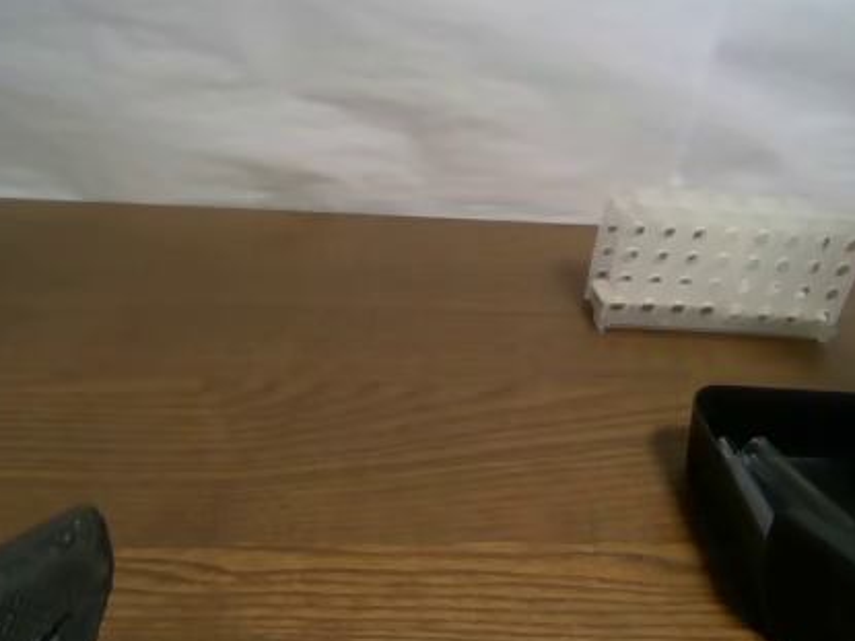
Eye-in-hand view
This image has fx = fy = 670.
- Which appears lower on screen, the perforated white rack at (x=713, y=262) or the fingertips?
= The fingertips.
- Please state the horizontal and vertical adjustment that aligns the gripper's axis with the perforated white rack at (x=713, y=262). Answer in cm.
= right: 17.5 and down: 11.1
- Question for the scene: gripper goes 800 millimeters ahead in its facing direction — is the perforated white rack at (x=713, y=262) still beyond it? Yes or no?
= No.
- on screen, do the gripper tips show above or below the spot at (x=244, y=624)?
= Above.
